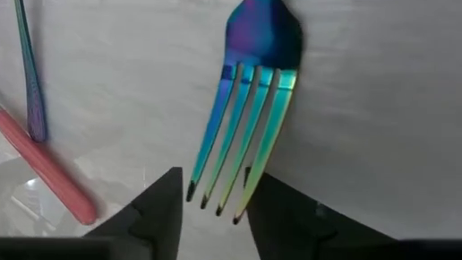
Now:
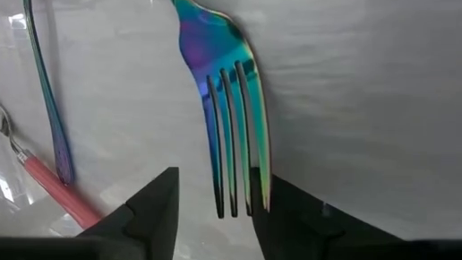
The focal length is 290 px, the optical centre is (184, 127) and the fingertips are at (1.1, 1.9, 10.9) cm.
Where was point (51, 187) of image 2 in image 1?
[21, 146]
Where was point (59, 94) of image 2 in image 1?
[38, 43]
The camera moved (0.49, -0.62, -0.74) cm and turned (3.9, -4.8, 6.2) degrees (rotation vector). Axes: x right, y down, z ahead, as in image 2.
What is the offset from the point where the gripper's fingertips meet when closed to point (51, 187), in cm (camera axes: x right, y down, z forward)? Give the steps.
Match in image 1: (21, 146)
Lens distortion: small
Without the rotation = (21, 146) rotated by (-3.9, 4.8, -6.2) degrees = (54, 180)
Parallax in y = 180 - 187 = -7 px, too small to triangulate
Depth by eye ≈ 20.0 cm
Right of the camera = (x - centre x) * depth / focal length = (51 - 184) * 20.0 / 290 = -9.2 cm
Down from the camera = (y - centre y) * depth / focal length = (187 - 127) * 20.0 / 290 = 4.1 cm
Offset = (right, down, depth) - fingertips = (-9.2, 4.1, 20.0) - (1.1, 1.9, 10.9) = (-10.3, 2.2, 9.1) cm
Between the fingers? no
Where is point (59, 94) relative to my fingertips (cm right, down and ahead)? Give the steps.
Match in image 1: (38, 43)
Lens distortion: small
Without the rotation = (38, 43) rotated by (-3.9, 4.8, -6.2) degrees = (63, 81)
Parallax in y = 81 - 94 = -13 px
Pixels from centre = 81 - 127 = -46 px
Depth = (focal length * move down - pixels from centre * move ahead) / parallax = (290 * (-0.62) - (-46) * (-0.74)) / (-13) = (-179.8 - 34.04) / (-13) = -213.84 / (-13) = 16.4 cm
Right of the camera = (x - centre x) * depth / focal length = (59 - 184) * 16.4 / 290 = -7.1 cm
Down from the camera = (y - centre y) * depth / focal length = (94 - 127) * 16.4 / 290 = -1.9 cm
Offset = (right, down, depth) - fingertips = (-7.1, -1.9, 16.4) - (1.1, 1.9, 10.9) = (-8.2, -3.8, 5.5) cm
Between the fingers? no
